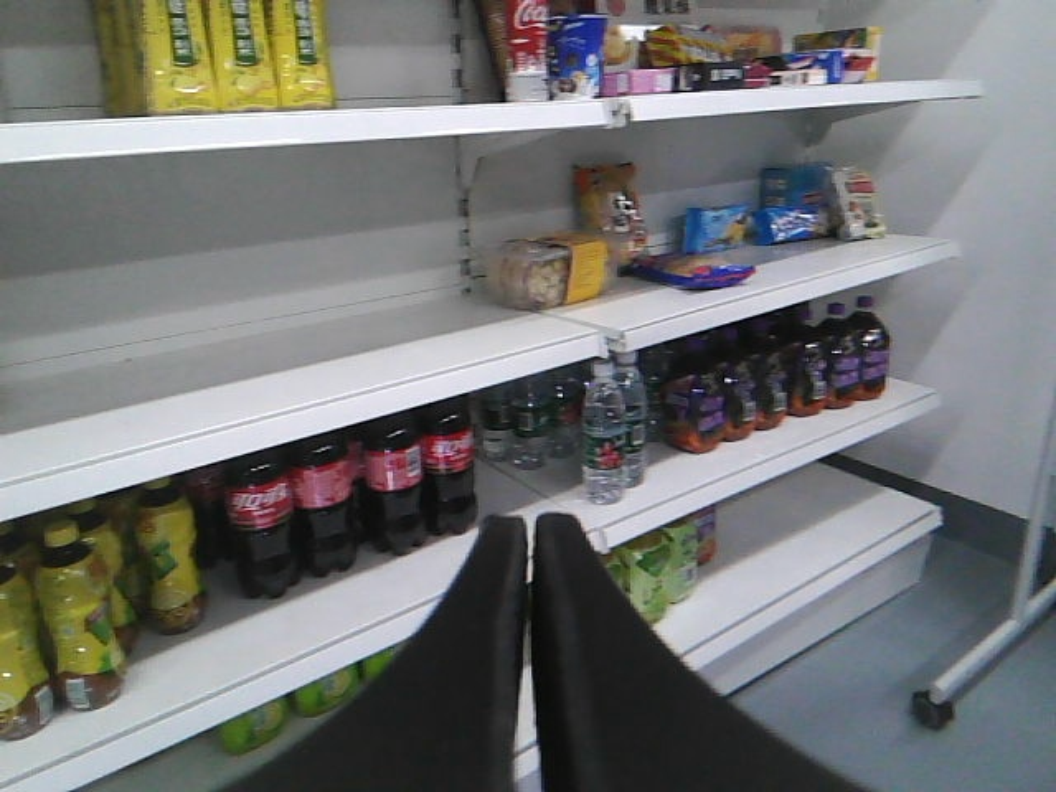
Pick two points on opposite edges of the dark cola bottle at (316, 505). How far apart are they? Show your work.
Physical size: about 7.4 cm
Opposite edges: (294, 507), (352, 502)
Size in pixels = sqrt((352 - 294)^2 + (507 - 502)^2) = 58 px
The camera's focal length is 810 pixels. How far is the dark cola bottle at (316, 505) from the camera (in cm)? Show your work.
Distance from the camera = focal length * physical size / size in pixels = 810 * 7.4 / 58 = 103.3 cm
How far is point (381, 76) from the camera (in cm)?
117.6
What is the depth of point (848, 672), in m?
1.51
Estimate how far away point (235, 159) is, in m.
1.08
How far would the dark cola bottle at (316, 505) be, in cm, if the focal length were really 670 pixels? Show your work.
Distance from the camera = focal length * physical size / size in pixels = 670 * 7.4 / 58 = 85.5 cm
